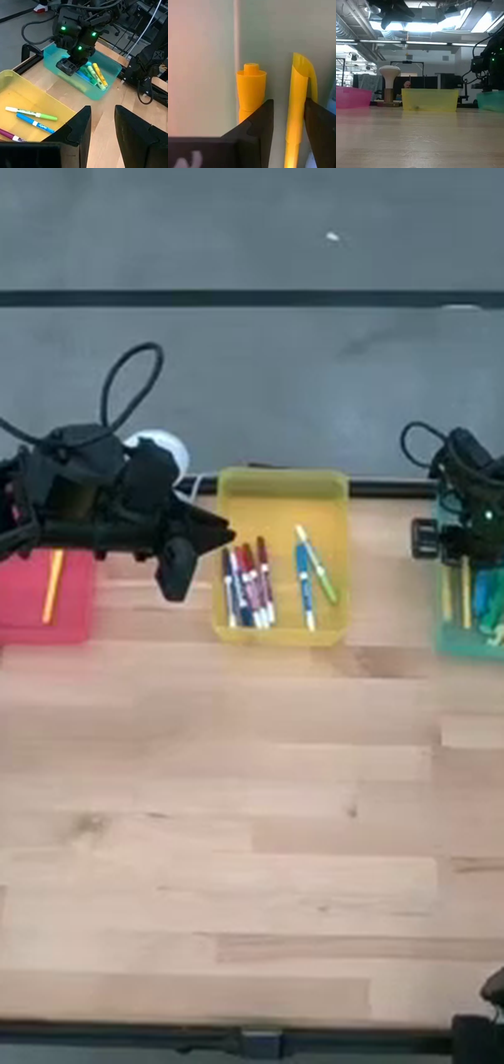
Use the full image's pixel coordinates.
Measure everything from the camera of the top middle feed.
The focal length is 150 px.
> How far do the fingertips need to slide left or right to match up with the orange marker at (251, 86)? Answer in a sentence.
The left-right offset of the orange marker at (251, 86) with respect to the end effector is 2.5 centimeters left.
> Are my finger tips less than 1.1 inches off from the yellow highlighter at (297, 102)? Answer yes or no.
yes
